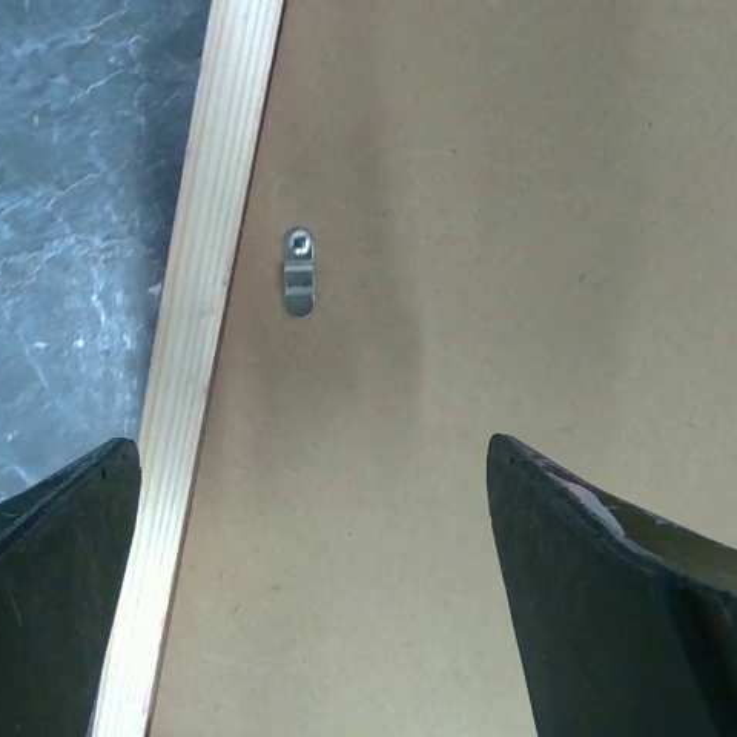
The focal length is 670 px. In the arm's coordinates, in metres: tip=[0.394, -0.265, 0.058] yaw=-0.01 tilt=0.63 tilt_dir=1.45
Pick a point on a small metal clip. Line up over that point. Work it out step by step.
Small metal clip: pixel (297, 249)
Going straight down, the gripper lands at: (299, 395)
Offset right in the picture ≈ 0.001 m
Offset up in the picture ≈ 0.042 m
Picture right, in the arm's axes = (cos(yaw), sin(yaw)) = (cos(-0.01), sin(-0.01)) = (1.000, -0.010)
Picture up, in the arm's axes = (-sin(yaw), cos(yaw)) = (0.010, 1.000)
Move = offset right · picture right + offset up · picture up = 0.001 · (1.000, -0.010) + 0.042 · (0.010, 1.000) = (0.001, 0.042) m
New position = tip + move = (0.394, -0.265) + (0.001, 0.042) = (0.395, -0.223) m
Distance to move = √(0.001² + 0.042²) = 0.042 m
Lined up before the move (within 0.02 m)? 0.042 ≥ 0.02, so no
